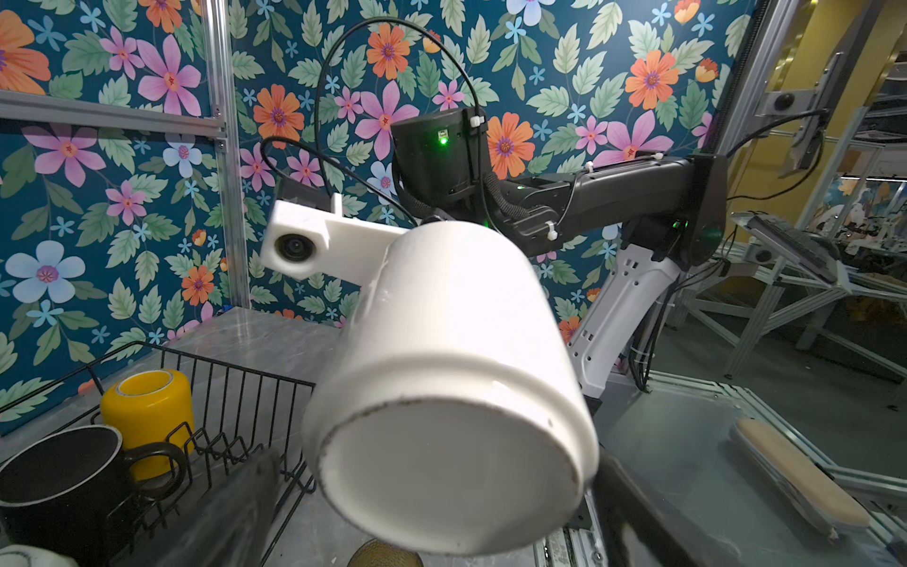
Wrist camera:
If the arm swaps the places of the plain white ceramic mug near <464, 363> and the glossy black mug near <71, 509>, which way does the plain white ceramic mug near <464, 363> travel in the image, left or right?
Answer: left
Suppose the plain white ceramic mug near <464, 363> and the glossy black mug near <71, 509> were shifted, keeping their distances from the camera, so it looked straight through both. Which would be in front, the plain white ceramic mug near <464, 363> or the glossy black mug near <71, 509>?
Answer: the plain white ceramic mug
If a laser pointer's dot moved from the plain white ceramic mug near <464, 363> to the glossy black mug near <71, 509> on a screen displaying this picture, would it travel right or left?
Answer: left
